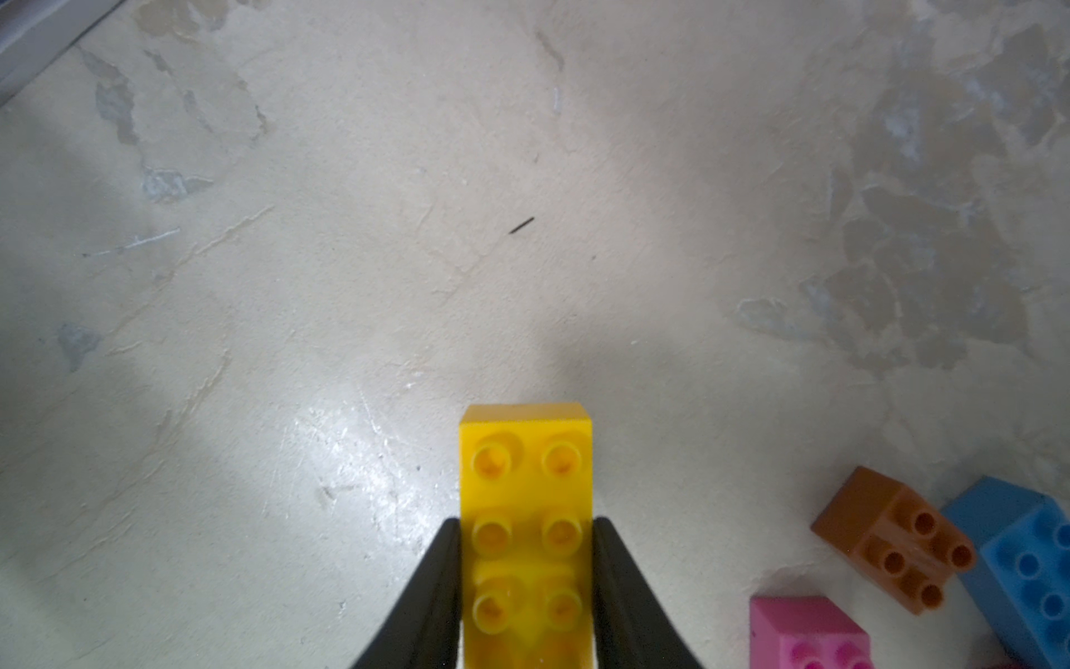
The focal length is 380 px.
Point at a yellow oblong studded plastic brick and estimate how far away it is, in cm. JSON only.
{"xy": [525, 444], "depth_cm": 8.8}
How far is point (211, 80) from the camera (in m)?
0.154
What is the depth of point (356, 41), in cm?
15.4
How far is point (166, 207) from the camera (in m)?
0.154
